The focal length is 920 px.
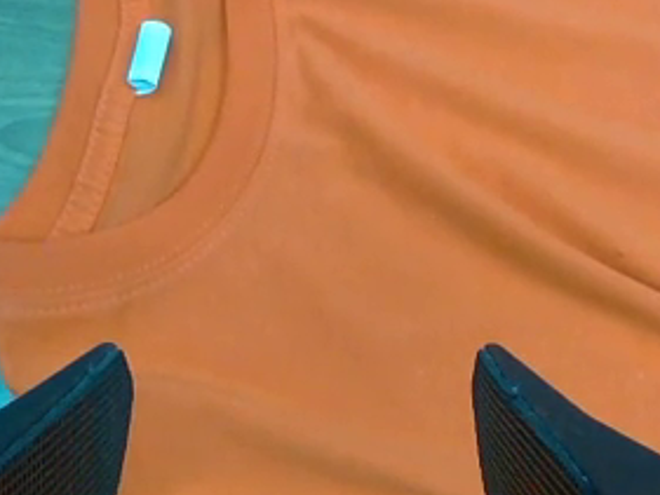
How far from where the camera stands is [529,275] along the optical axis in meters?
0.335

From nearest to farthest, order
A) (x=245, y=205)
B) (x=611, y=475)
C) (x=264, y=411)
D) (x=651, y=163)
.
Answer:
(x=611, y=475) < (x=264, y=411) < (x=245, y=205) < (x=651, y=163)

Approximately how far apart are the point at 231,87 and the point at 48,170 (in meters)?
0.072

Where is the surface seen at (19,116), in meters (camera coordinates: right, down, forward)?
(-0.110, -0.047, 0.325)

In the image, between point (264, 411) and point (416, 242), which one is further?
point (416, 242)

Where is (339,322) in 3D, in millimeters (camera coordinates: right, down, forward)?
(3, 26, 318)

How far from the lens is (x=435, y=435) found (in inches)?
12.22

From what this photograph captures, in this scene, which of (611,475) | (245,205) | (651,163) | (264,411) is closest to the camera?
(611,475)

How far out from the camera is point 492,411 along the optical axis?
0.130 meters

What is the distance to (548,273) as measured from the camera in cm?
33.6

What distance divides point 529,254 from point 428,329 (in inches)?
1.92

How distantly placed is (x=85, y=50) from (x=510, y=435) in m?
0.266

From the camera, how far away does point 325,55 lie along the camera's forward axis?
35.2 cm

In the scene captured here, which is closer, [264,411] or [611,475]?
[611,475]

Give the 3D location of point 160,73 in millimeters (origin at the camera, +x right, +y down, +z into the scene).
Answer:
(-62, -64, 338)

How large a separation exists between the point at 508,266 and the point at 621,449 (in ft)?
0.785

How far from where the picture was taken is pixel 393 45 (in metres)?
0.357

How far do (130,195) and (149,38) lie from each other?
0.060 metres

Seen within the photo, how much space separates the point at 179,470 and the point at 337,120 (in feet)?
0.453

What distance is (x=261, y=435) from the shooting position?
30.2 cm

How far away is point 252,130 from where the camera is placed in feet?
1.105

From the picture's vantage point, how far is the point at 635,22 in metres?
0.380

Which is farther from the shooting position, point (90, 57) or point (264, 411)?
point (90, 57)
